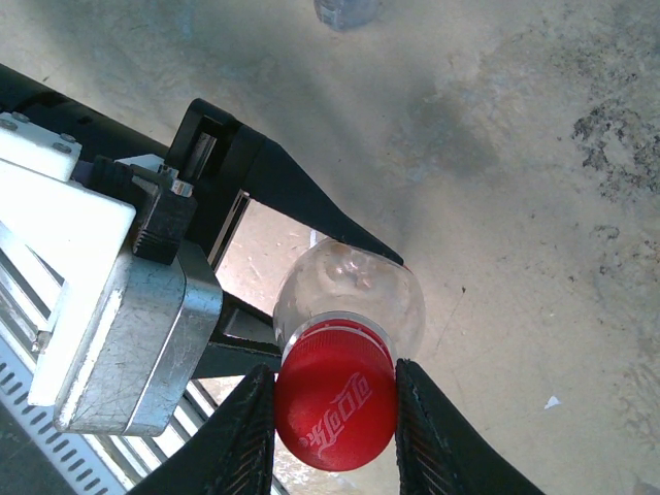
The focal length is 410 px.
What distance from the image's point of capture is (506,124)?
0.324 meters

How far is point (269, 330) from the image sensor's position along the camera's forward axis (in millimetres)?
202

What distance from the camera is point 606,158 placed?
0.324 meters

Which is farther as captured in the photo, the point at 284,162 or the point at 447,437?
the point at 284,162

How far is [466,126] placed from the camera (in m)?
0.325

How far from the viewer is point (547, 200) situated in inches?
12.92

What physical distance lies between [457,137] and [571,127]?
0.092 meters

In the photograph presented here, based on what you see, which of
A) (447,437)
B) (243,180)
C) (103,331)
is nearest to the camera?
(447,437)

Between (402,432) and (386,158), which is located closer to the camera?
(402,432)

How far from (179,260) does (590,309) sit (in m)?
0.352

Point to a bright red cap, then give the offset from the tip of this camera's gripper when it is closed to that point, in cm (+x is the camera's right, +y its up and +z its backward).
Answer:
[335,397], offset (0.0, -0.1, 0.7)

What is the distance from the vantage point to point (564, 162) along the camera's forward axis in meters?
0.325

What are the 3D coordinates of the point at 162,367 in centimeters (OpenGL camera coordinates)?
(-3.8, -2.8, -9.1)

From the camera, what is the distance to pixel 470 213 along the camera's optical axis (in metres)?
0.331

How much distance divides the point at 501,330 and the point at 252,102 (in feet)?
0.920

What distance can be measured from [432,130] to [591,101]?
0.129 meters

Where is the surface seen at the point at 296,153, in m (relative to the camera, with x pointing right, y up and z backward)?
(-0.028, 0.075, -0.331)

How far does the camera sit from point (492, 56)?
320 mm
